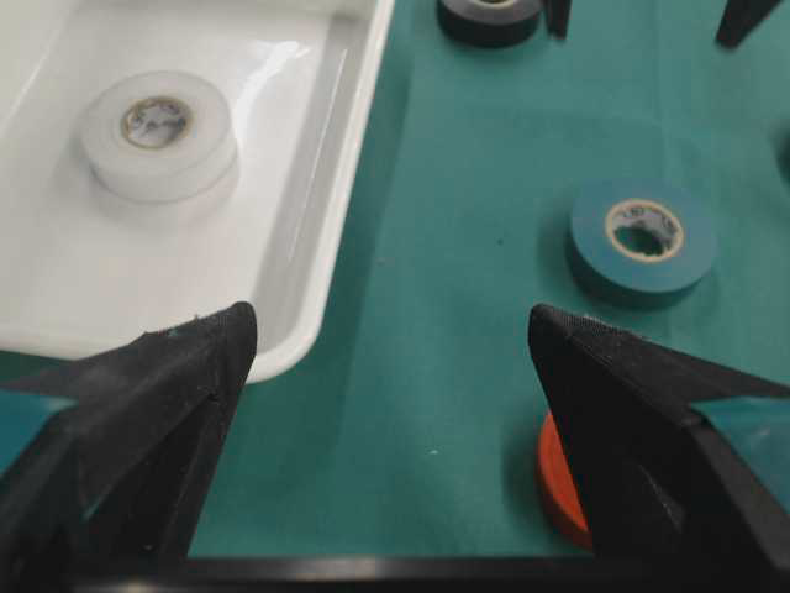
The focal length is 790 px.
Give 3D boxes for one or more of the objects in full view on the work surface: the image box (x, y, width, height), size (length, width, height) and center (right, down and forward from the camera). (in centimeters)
- blue tape roll: [570, 180, 147, 128]; [6.9, 6.8, 1.9]; [12.1, -2.4, 39.2] cm

